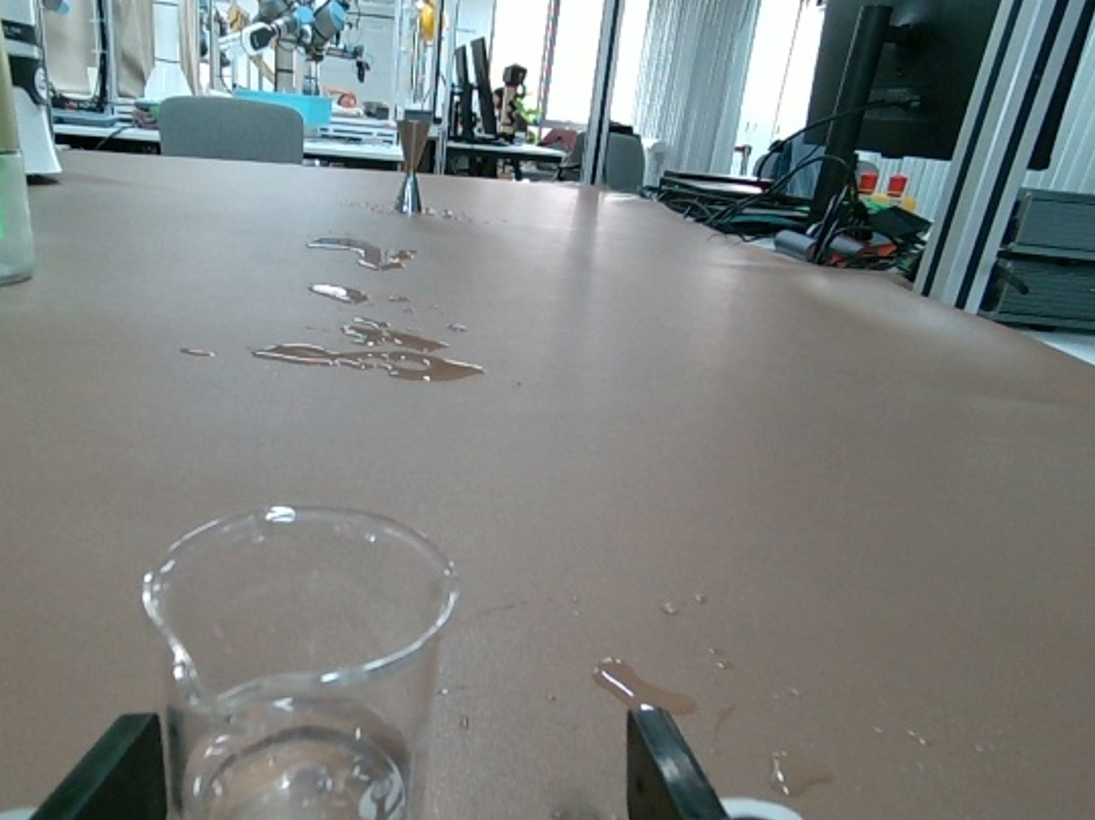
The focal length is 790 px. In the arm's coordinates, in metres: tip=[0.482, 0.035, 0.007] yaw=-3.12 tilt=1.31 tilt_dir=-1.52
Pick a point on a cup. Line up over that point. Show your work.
Cup: at (298, 617)
Going straight down, the gripper lands at: (398, 719)
Gap right in the picture: about -0.013 m
Gap up in the picture: about -0.008 m (measured parallel to the ground, though from here the point appears above the landing spot)
Picture right, in the arm's axes = (cos(yaw), sin(yaw)) = (cos(-3.12), sin(-3.12)) = (-1.000, -0.022)
Picture up, in the arm's axes = (-sin(yaw), cos(yaw)) = (0.022, -1.000)
Move = gap right * picture right + gap up * picture up = -0.013 * (-1.000, -0.022) + (-0.008) * (0.022, -1.000) = (0.013, 0.008) m
Target = tip + move = (0.482, 0.035) + (0.013, 0.008) = (0.495, 0.043) m
Length of the move = sqrt(0.013^2 + 0.008^2) = 0.015 m
Lined up before moving (within 0.02 m)? 0.015 < 0.02, so yes
